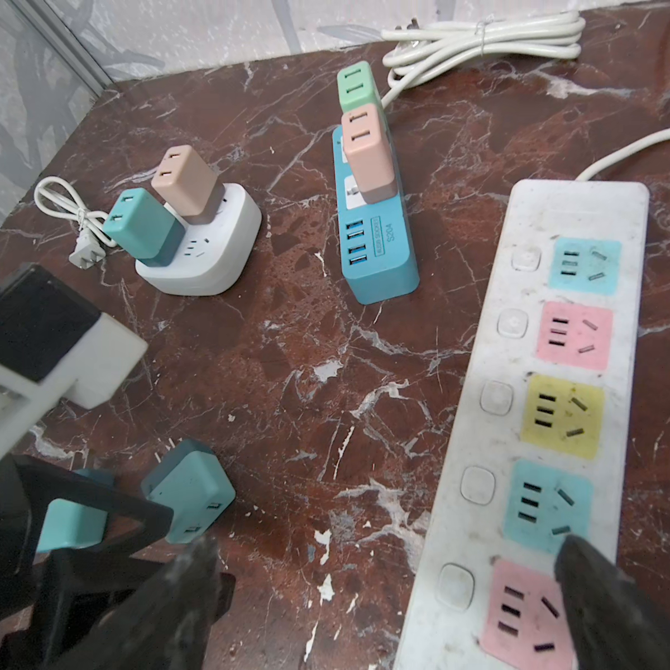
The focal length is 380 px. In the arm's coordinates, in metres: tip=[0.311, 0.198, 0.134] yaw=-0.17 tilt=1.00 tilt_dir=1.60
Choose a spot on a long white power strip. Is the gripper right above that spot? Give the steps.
Long white power strip: pixel (532, 470)
Spot straight below the gripper: (440, 556)
Gap right in the picture ≈ 0.047 m
Gap up in the picture ≈ 0.032 m
Picture right, in the arm's axes = (cos(yaw), sin(yaw)) = (cos(-0.17), sin(-0.17)) = (0.986, -0.169)
Picture up, in the arm's axes = (-sin(yaw), cos(yaw)) = (0.169, 0.986)
Move = gap right × picture right + gap up × picture up = 0.047 × (0.986, -0.169) + 0.032 × (0.169, 0.986) = (0.052, 0.024) m
Goal = tip + move = (0.311, 0.198) + (0.052, 0.024) = (0.363, 0.222) m
Distance to move = √(0.052² + 0.024²) = 0.057 m
Lined up (within 0.02 m)? 0.057 ≥ 0.02, so no
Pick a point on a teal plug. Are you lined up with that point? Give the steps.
Teal plug: pixel (142, 226)
Spot straight below the gripper: (440, 556)
Gap right in the picture ≈ -0.209 m
Gap up in the picture ≈ 0.215 m
Picture right, in the arm's axes = (cos(yaw), sin(yaw)) = (cos(-0.17), sin(-0.17)) = (0.986, -0.169)
Picture up, in the arm's axes = (-sin(yaw), cos(yaw)) = (0.169, 0.986)
Move = gap right × picture right + gap up × picture up = -0.209 × (0.986, -0.169) + 0.215 × (0.169, 0.986) = (-0.170, 0.247) m
Goal = tip + move = (0.311, 0.198) + (-0.170, 0.247) = (0.141, 0.445) m
Distance to move = √((-0.170)² + 0.247²) = 0.300 m
Lined up (within 0.02 m)? 0.300 ≥ 0.02, so no
